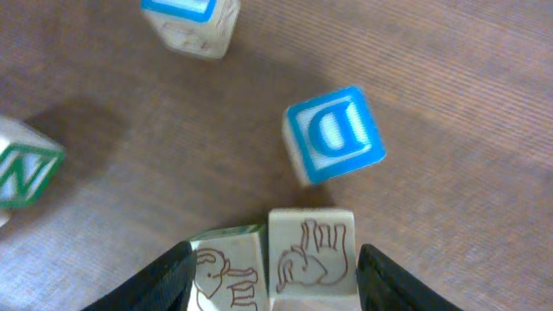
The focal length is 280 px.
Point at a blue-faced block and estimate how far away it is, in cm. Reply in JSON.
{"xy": [334, 145], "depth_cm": 10.4}
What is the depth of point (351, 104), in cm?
10.6
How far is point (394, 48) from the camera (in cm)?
14.4
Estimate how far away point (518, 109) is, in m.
0.139
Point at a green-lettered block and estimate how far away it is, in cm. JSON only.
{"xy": [31, 154], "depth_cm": 11.6}
